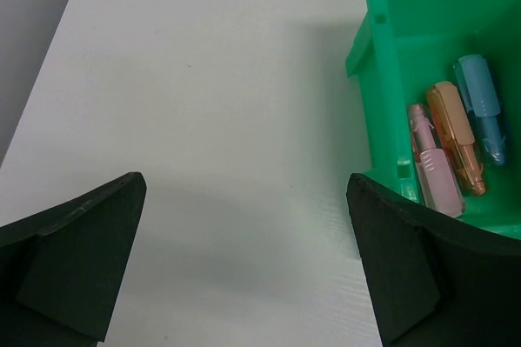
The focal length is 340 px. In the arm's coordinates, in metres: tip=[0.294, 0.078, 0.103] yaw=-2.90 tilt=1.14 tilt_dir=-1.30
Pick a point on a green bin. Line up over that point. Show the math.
Green bin: pixel (439, 12)
Spot straight below the gripper: (259, 200)
Offset right in the picture: about 0.132 m
Offset up in the picture: about 0.128 m
Picture right, in the arm's axes = (cos(yaw), sin(yaw)) = (cos(-2.90), sin(-2.90)) = (-0.971, -0.239)
Picture up, in the arm's axes = (-sin(yaw), cos(yaw)) = (0.239, -0.971)
Move = offset right * picture right + offset up * picture up = 0.132 * (-0.971, -0.239) + 0.128 * (0.239, -0.971) = (-0.098, -0.156) m
Goal = tip + move = (0.294, 0.078) + (-0.098, -0.156) = (0.196, -0.078) m
Distance to move = sqrt((-0.098)^2 + (-0.156)^2) = 0.184 m
Lined up to begin with (within 0.02 m)? 0.184 >= 0.02, so no
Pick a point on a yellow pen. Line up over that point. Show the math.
Yellow pen: pixel (450, 121)
Spot straight below the gripper: (259, 200)
Offset right in the picture: about 0.139 m
Offset up in the picture: about 0.053 m
Picture right, in the arm's axes = (cos(yaw), sin(yaw)) = (cos(-2.90), sin(-2.90)) = (-0.971, -0.239)
Picture up, in the arm's axes = (-sin(yaw), cos(yaw)) = (0.239, -0.971)
Move = offset right * picture right + offset up * picture up = 0.139 * (-0.971, -0.239) + 0.053 * (0.239, -0.971) = (-0.122, -0.085) m
Goal = tip + move = (0.294, 0.078) + (-0.122, -0.085) = (0.172, -0.007) m
Distance to move = sqrt((-0.122)^2 + (-0.085)^2) = 0.149 m
Lined up to begin with (within 0.02 m)? 0.149 >= 0.02, so no
